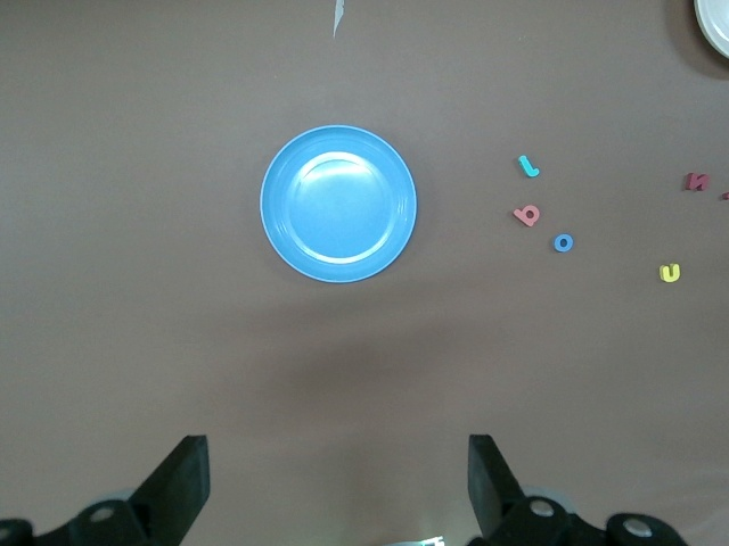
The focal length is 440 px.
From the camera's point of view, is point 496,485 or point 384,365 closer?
point 496,485

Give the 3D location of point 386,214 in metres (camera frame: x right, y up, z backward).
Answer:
(0.025, 0.084, -0.582)

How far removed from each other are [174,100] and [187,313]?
277mm

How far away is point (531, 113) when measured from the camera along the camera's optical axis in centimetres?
57.0

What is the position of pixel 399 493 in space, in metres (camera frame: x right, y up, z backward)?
(0.047, -0.325, -0.662)

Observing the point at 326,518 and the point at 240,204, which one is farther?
the point at 326,518

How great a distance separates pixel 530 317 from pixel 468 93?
314 mm

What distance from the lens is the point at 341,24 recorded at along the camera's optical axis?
0.54 m

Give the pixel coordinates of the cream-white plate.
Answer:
(718, 27)

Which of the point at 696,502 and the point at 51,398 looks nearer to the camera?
the point at 51,398

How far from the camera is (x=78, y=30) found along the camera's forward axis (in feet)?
1.75

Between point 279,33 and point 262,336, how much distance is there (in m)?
0.39

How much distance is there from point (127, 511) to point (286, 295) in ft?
1.64

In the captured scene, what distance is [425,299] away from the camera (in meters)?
0.61

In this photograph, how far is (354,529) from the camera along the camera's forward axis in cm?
67.1

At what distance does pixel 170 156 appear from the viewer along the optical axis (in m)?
0.56

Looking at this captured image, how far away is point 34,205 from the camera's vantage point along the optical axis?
56.9cm

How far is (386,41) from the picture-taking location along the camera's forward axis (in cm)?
54.8
